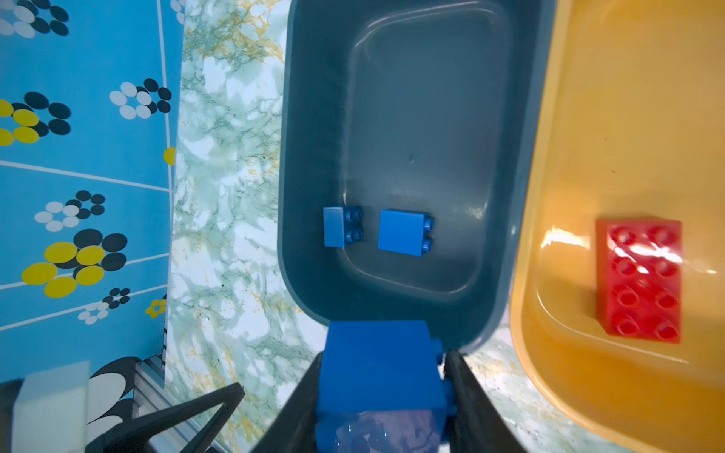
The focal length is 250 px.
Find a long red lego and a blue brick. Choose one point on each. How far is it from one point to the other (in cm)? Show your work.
Long red lego: at (640, 244), depth ≈ 14.5 cm
Blue brick: at (404, 227), depth ≈ 20.5 cm
Gap across the image ≈ 13.0 cm
Depth gap = 20.5 − 14.5 = 6.0 cm
Total distance = √(gap across the image² + depth gap²) = √(13.0² + 6.0²) = 14.3 cm
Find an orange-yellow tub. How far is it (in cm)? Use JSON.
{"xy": [630, 151], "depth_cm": 15.8}
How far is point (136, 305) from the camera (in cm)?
44.5
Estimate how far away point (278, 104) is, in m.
0.273
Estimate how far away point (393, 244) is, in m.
0.210
